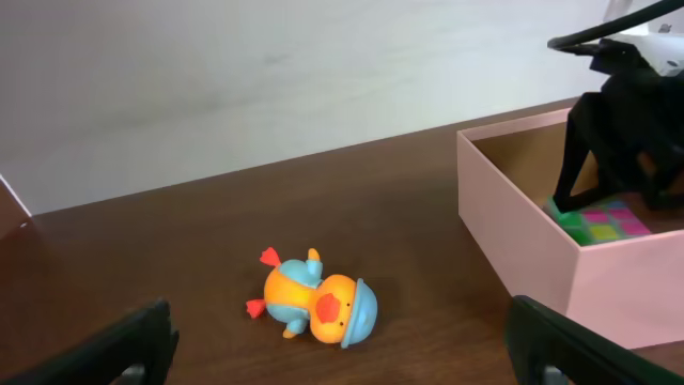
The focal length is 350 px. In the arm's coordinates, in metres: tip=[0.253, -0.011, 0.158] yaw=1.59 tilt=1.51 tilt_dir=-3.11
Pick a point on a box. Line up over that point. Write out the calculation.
Box: pixel (609, 283)
Where the gripper would land: below the picture
Gap right in the picture ≈ 0.139 m
Gap up in the picture ≈ 0.080 m
Picture right, in the arm's axes = (cos(yaw), sin(yaw)) = (cos(1.59), sin(1.59)) = (-0.019, 1.000)
Picture up, in the arm's axes = (-sin(yaw), cos(yaw)) = (-1.000, -0.019)
Move = gap right × picture right + gap up × picture up = 0.139 × (-0.019, 1.000) + 0.080 × (-1.000, -0.019) = (-0.083, 0.137) m
Target = tip + move = (0.253, -0.011) + (-0.083, 0.137) = (0.170, 0.126) m
Distance to move = √((-0.083)² + 0.137²) = 0.160 m
Already lined up (within 0.02 m)? 0.160 ≥ 0.02, so no
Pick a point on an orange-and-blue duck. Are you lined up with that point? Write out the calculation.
Orange-and-blue duck: pixel (331, 304)
Where the gripper would land: below the picture
Gap right in the picture ≈ -0.034 m
Gap up in the picture ≈ 0.125 m
Picture right, in the arm's axes = (cos(yaw), sin(yaw)) = (cos(1.59), sin(1.59)) = (-0.019, 1.000)
Picture up, in the arm's axes = (-sin(yaw), cos(yaw)) = (-1.000, -0.019)
Move = gap right × picture right + gap up × picture up = -0.034 × (-0.019, 1.000) + 0.125 × (-1.000, -0.019) = (-0.124, -0.036) m
Target = tip + move = (0.253, -0.011) + (-0.124, -0.036) = (0.129, -0.047) m
Distance to move = √((-0.124)² + (-0.036)²) = 0.129 m
Lined up (within 0.02 m)? 0.129 ≥ 0.02, so no
